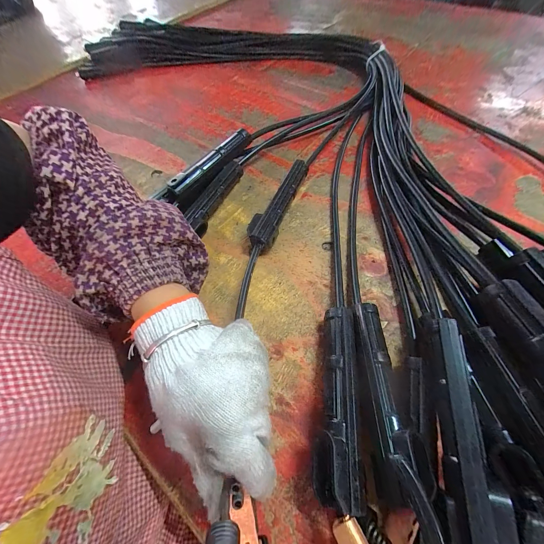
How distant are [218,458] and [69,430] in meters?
0.102

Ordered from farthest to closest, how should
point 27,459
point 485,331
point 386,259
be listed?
1. point 386,259
2. point 485,331
3. point 27,459

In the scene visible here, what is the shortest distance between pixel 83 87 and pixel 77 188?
677mm

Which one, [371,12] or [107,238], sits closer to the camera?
[107,238]

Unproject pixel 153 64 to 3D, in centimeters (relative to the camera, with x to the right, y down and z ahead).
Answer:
(-28.3, -49.4, 59.5)

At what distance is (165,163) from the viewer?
1.443 ft

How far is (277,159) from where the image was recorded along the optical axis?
422 mm

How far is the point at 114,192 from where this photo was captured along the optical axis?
0.217m

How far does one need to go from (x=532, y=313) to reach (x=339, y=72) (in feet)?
1.902

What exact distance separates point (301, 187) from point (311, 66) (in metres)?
0.363

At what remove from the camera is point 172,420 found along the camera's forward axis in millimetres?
161

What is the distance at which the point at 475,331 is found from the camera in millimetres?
222

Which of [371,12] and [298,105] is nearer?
[298,105]

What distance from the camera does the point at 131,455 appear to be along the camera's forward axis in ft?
0.779

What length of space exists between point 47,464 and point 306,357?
206 millimetres

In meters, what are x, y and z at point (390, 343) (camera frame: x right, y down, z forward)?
(0.126, 0.076, 0.265)

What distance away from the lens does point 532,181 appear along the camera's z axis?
0.366m

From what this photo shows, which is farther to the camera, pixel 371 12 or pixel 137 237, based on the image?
pixel 371 12

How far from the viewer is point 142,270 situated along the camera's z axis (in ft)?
0.635

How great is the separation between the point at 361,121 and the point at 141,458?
577 millimetres

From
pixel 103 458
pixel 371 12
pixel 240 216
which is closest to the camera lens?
pixel 103 458

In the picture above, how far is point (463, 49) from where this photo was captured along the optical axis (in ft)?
1.971

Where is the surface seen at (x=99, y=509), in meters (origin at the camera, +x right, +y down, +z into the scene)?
(-0.126, 0.173, 0.182)
